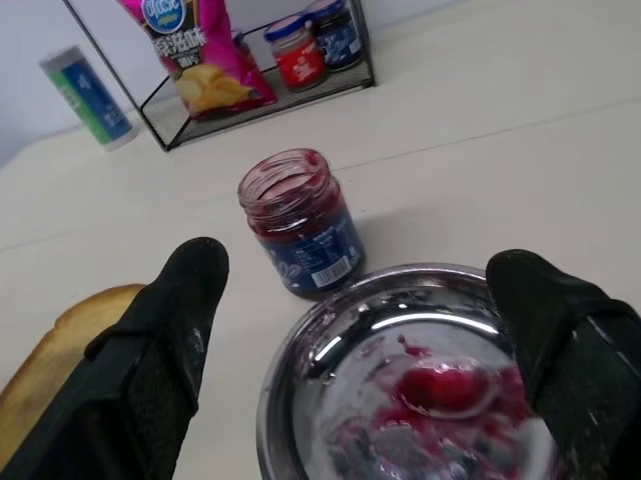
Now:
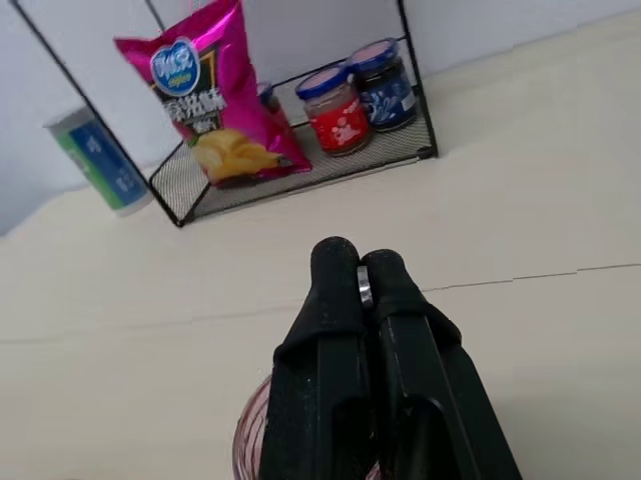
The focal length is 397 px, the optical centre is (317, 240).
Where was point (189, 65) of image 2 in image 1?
[176, 6]
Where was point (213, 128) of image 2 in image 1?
[195, 63]
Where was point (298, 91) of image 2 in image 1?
[265, 34]
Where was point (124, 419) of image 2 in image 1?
[142, 264]
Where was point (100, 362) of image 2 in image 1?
[113, 240]
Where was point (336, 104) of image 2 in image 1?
[296, 45]
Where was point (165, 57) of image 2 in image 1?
[155, 0]
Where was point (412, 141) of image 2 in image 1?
[356, 75]
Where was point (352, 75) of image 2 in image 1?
[309, 21]
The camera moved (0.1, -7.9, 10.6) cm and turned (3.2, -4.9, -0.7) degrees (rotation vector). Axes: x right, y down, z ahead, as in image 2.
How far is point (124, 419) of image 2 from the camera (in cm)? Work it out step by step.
Match in image 1: (142, 264)
Lens distortion: small
Corrected for the turn = (142, 264) rotated by (-3.2, 4.9, 0.7) degrees = (180, 283)
Parallax in y = 283 - 419 = -136 px
Pixels from centre = 283 - 240 = 43 px
Depth = (focal length * move down - pixels from centre * move ahead) / parallax = (397 * (-7.9) - 43 * 10.6) / (-136) = (-3136.3 - 455.8) / (-136) = -3592.1 / (-136) = 26.4 cm
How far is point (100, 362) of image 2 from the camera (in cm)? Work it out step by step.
Match in image 1: (113, 240)
Lens distortion: small
Corrected for the turn = (113, 240) rotated by (-3.2, 4.9, 0.7) degrees = (154, 260)
Parallax in y = 260 - 362 = -102 px
Pixels from centre = 260 - 240 = 20 px
Depth = (focal length * move down - pixels from centre * move ahead) / parallax = (397 * (-7.9) - 20 * 10.6) / (-102) = (-3136.3 - 212) / (-102) = -3348.3 / (-102) = 32.8 cm
